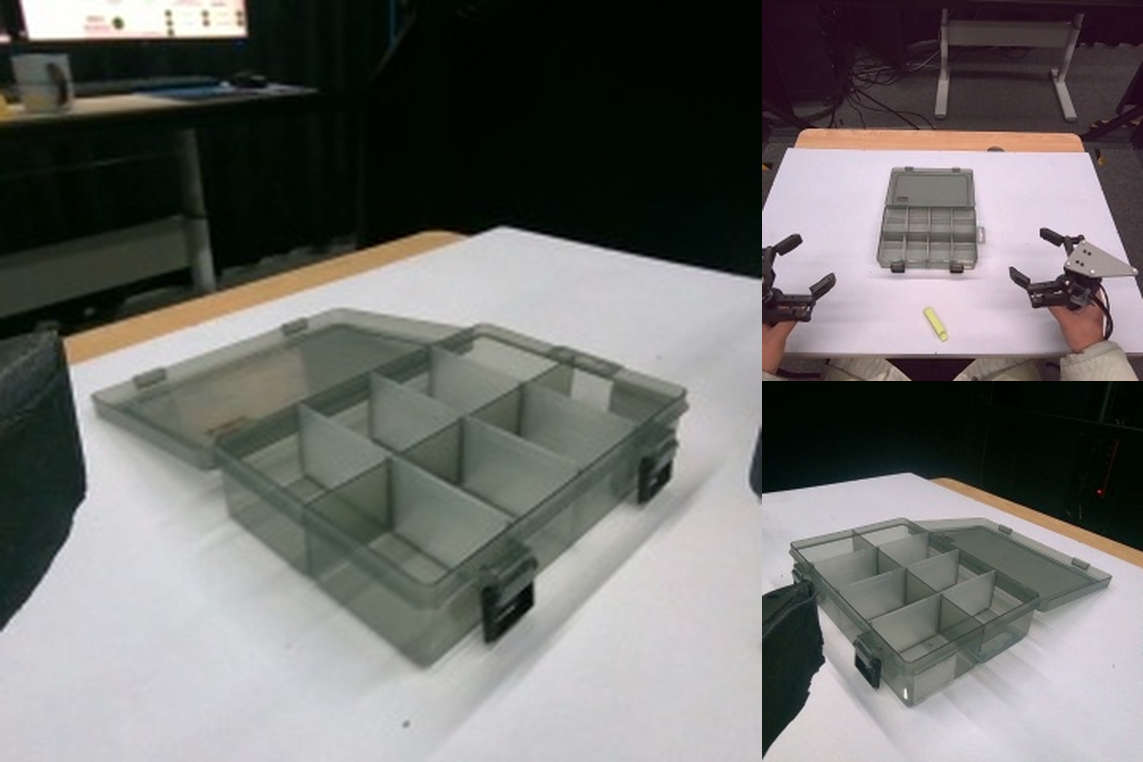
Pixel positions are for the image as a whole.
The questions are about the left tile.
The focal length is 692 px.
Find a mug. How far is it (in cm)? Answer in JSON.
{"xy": [39, 81], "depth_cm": 126.9}
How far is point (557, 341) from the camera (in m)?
0.50
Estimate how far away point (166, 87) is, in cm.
170.0
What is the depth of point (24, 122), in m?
1.16
